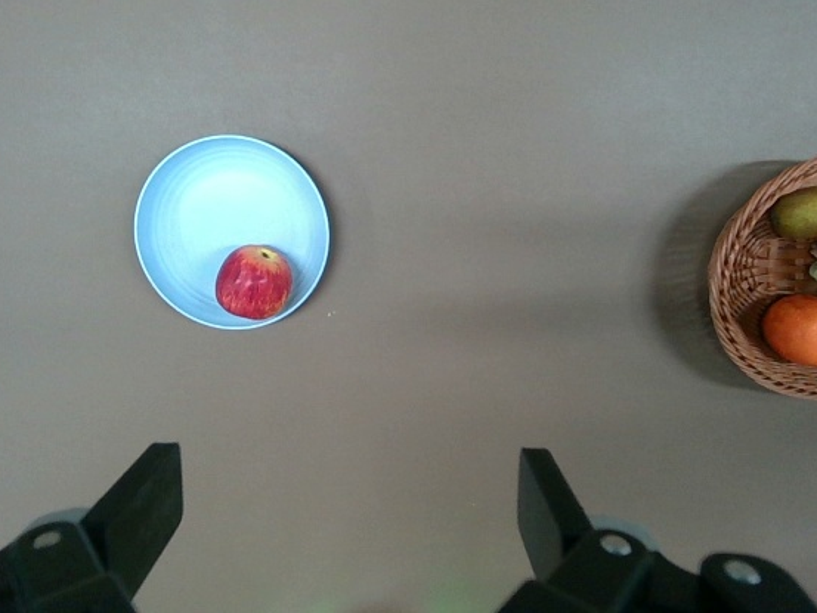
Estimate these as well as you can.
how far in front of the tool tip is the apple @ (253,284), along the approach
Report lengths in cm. 38.5
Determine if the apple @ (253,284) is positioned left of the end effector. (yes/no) yes
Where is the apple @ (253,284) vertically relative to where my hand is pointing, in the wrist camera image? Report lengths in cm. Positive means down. -1.0
